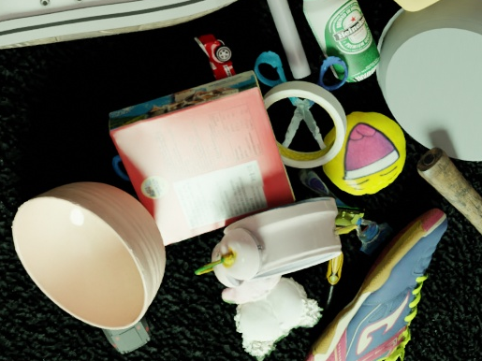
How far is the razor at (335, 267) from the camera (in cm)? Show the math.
Edge pixels: (349, 207), (328, 306)
Real size parallel to the image plane ~ 11.2 cm
Size in the image = sqrt((349 - 328)**2 + (306 - 207)**2) = 101 px
Focal length ~ 860 px
Distance = focal length * real size / size in the image = 860 * 11.2 / 101 = 95.4 cm
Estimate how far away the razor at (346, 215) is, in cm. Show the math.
Edge pixels: (299, 177), (386, 241)
Real size parallel to the image plane ~ 12.0 cm
Size in the image = sqrt((386 - 299)**2 + (241 - 177)**2) = 108 px
Distance = focal length * real size / size in the image = 860 * 12.0 / 108 = 95.6 cm
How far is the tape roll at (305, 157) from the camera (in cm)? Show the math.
Edge pixels: (305, 81), (305, 168)
Real size parallel to the image plane ~ 8.9 cm
Size in the image = 168 - 81 = 87 px
Distance = focal length * real size / size in the image = 860 * 8.9 / 87 = 88.0 cm
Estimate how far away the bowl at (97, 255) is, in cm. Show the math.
Edge pixels: (15, 251), (165, 251)
Real size parallel to the image plane ~ 14.1 cm
Size in the image = 165 - 15 = 150 px
Distance = focal length * real size / size in the image = 860 * 14.1 / 150 = 80.8 cm
